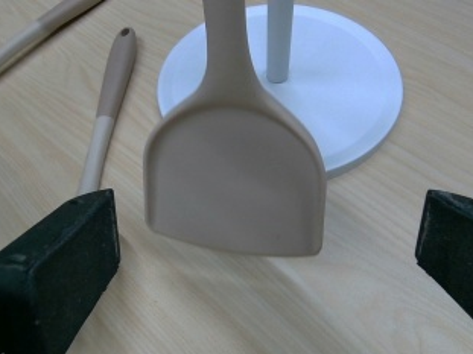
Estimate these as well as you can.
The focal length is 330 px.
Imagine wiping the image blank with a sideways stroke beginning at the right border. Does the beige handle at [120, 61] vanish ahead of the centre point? no
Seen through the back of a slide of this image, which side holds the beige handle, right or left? right
